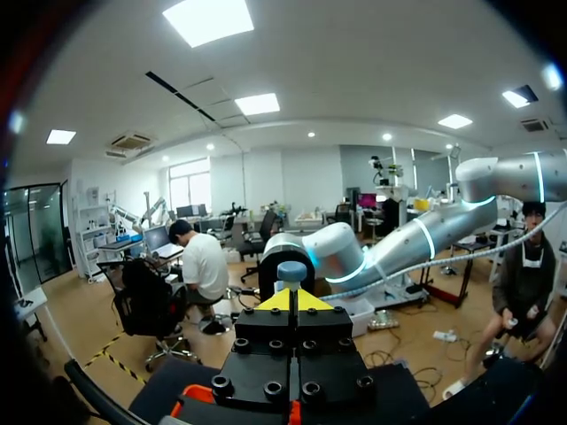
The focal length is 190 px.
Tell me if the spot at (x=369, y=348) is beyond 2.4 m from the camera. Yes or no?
No.

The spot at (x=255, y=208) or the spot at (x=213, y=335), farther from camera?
spot at (x=255, y=208)

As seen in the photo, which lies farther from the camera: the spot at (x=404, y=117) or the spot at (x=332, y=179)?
spot at (x=332, y=179)

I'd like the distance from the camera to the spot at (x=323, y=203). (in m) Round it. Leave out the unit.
4.9

